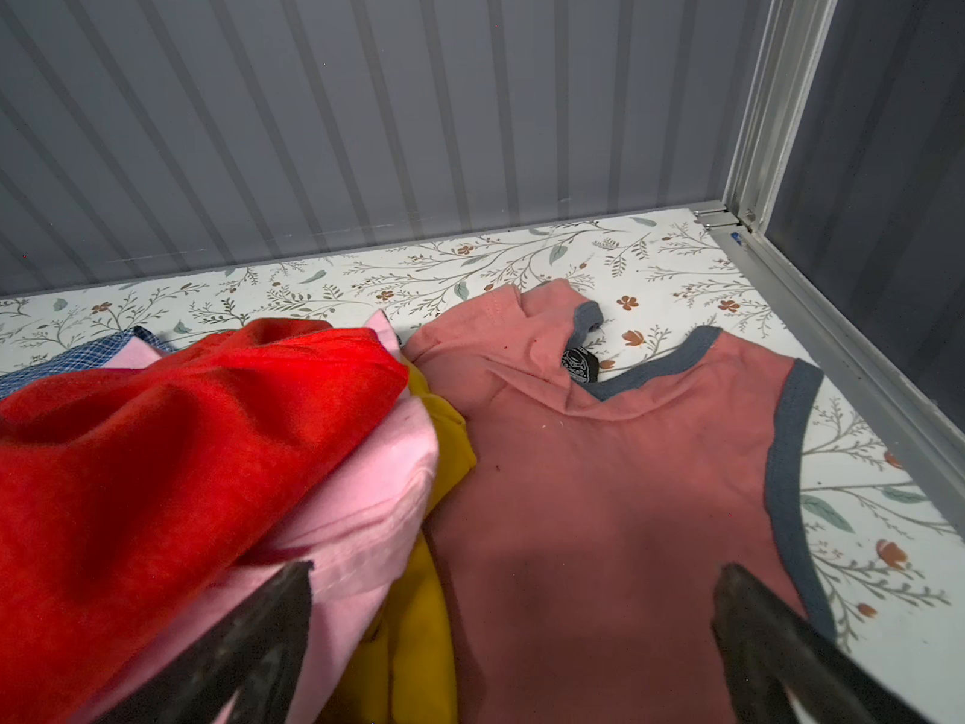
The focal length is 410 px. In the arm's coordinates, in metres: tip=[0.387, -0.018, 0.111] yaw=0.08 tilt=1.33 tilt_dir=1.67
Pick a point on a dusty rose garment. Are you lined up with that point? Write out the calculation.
Dusty rose garment: pixel (601, 514)
Spot straight below the gripper: (528, 679)
Error right in the picture: about 0.034 m
Error up in the picture: about 0.054 m
Picture right, in the arm's axes = (cos(yaw), sin(yaw)) = (cos(0.08), sin(0.08)) = (0.997, 0.080)
Picture up, in the arm's axes = (-sin(yaw), cos(yaw)) = (-0.080, 0.997)
Move = error right * picture right + error up * picture up = 0.034 * (0.997, 0.080) + 0.054 * (-0.080, 0.997) = (0.030, 0.057) m
Goal = tip + move = (0.387, -0.018) + (0.030, 0.057) = (0.417, 0.039) m
Length of the move = sqrt(0.030^2 + 0.057^2) = 0.064 m
Lined up (within 0.02 m)? 0.064 >= 0.02, so no
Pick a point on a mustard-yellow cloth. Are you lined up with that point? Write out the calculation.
Mustard-yellow cloth: pixel (399, 685)
Spot straight below the gripper: (528, 679)
Error right in the picture: about -0.043 m
Error up in the picture: about -0.004 m
Picture right, in the arm's axes = (cos(yaw), sin(yaw)) = (cos(0.08), sin(0.08)) = (0.997, 0.080)
Picture up, in the arm's axes = (-sin(yaw), cos(yaw)) = (-0.080, 0.997)
Move = error right * picture right + error up * picture up = -0.043 * (0.997, 0.080) + (-0.004) * (-0.080, 0.997) = (-0.043, -0.007) m
Goal = tip + move = (0.387, -0.018) + (-0.043, -0.007) = (0.344, -0.025) m
Length of the move = sqrt((-0.043)^2 + (-0.007)^2) = 0.044 m
Lined up (within 0.02 m)? 0.044 >= 0.02, so no
